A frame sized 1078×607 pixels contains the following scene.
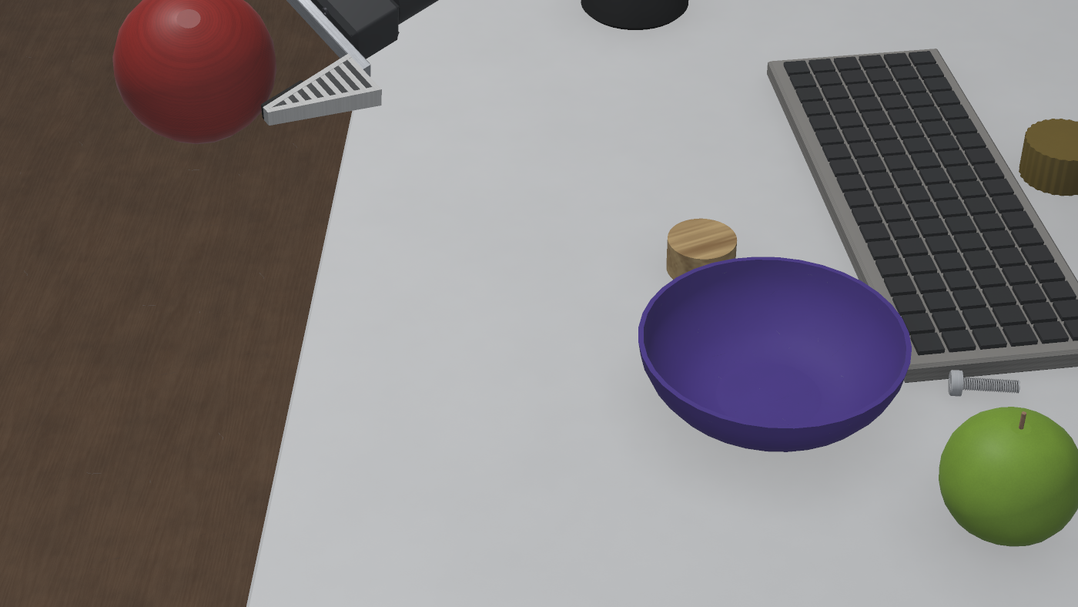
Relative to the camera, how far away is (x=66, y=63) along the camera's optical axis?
269.6 centimetres

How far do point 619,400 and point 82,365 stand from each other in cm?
123.4

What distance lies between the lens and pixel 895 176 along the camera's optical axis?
3.957ft

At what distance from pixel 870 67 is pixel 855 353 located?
33.3 centimetres

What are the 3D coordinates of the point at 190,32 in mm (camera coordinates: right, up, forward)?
(-175, 136, 902)

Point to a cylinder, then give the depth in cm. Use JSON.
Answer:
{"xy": [698, 245], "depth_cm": 113.6}

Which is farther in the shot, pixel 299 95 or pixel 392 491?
pixel 392 491

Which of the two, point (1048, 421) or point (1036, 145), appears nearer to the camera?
point (1048, 421)

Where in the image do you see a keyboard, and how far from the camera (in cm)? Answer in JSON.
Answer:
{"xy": [932, 212], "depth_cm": 117.2}

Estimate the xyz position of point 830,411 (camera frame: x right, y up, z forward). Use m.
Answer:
(0.168, -0.062, 1.038)

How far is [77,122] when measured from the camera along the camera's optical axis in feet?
8.42

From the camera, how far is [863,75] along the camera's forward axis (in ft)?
4.29

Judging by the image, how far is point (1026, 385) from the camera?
1061mm

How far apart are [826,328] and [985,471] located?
0.595 feet

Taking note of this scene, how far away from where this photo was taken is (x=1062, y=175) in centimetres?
120.6

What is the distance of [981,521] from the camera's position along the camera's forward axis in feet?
3.05

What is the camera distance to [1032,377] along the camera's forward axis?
106.7 centimetres

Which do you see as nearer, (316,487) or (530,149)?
(316,487)

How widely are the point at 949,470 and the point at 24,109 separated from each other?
194.6 cm
